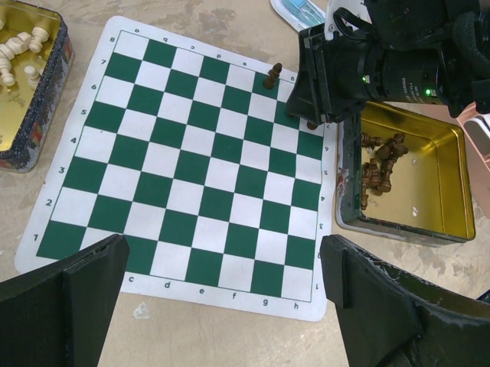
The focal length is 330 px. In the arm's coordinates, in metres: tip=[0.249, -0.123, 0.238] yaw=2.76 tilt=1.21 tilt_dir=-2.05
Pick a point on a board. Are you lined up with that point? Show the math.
Board: pixel (189, 170)
Spot straight below the gripper: (182, 283)
Offset right in the picture ≈ -0.001 m
Offset up in the picture ≈ 0.129 m
Picture right, in the arm's axes = (cos(yaw), sin(yaw)) = (cos(2.76), sin(2.76)) = (-0.928, 0.372)
Picture up, in the arm's axes = (-sin(yaw), cos(yaw)) = (-0.372, -0.928)
Move = offset right * picture right + offset up * picture up = -0.001 * (-0.928, 0.372) + 0.129 * (-0.372, -0.928) = (-0.047, -0.120) m
Goal = tip + move = (0.249, -0.123) + (-0.047, -0.120) = (0.202, -0.243) m
Length of the move = sqrt((-0.047)^2 + (-0.120)^2) = 0.129 m
Lined up (within 0.02 m)? 0.129 >= 0.02, so no
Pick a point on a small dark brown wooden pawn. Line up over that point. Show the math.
Small dark brown wooden pawn: pixel (272, 74)
Spot straight below the gripper: (182, 283)
Offset right in the picture ≈ 0.096 m
Offset up in the picture ≈ 0.265 m
Picture right, in the arm's axes = (cos(yaw), sin(yaw)) = (cos(2.76), sin(2.76)) = (-0.928, 0.372)
Picture up, in the arm's axes = (-sin(yaw), cos(yaw)) = (-0.372, -0.928)
Move = offset right * picture right + offset up * picture up = 0.096 * (-0.928, 0.372) + 0.265 * (-0.372, -0.928) = (-0.188, -0.210) m
Goal = tip + move = (0.249, -0.123) + (-0.188, -0.210) = (0.061, -0.333) m
Length of the move = sqrt((-0.188)^2 + (-0.210)^2) = 0.282 m
Lined up to begin with (within 0.02 m)? 0.282 >= 0.02, so no
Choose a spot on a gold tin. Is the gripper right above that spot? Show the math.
Gold tin: pixel (422, 214)
Spot straight below the gripper: (182, 283)
Offset right in the picture ≈ 0.328 m
Offset up in the picture ≈ 0.101 m
Picture right, in the arm's axes = (cos(yaw), sin(yaw)) = (cos(2.76), sin(2.76)) = (-0.928, 0.372)
Picture up, in the arm's axes = (-sin(yaw), cos(yaw)) = (-0.372, -0.928)
Move = offset right * picture right + offset up * picture up = 0.328 * (-0.928, 0.372) + 0.101 * (-0.372, -0.928) = (-0.342, 0.028) m
Goal = tip + move = (0.249, -0.123) + (-0.342, 0.028) = (-0.093, -0.095) m
Length of the move = sqrt((-0.342)^2 + 0.028^2) = 0.343 m
Lined up (within 0.02 m)? 0.343 >= 0.02, so no
